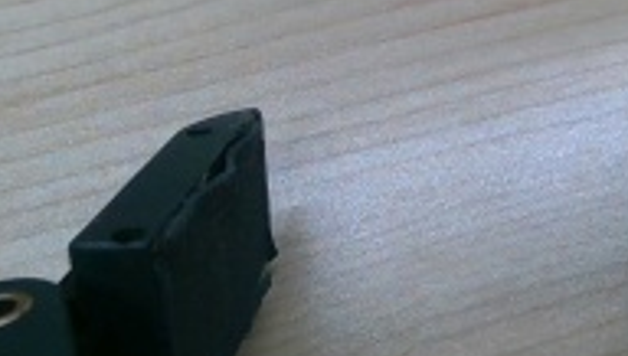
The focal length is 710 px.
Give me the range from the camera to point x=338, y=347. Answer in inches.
4
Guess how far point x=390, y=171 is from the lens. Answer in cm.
11
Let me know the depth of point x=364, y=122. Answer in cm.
12
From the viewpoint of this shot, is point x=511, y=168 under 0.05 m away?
no
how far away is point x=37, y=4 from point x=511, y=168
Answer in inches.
4
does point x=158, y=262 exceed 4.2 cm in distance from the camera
yes
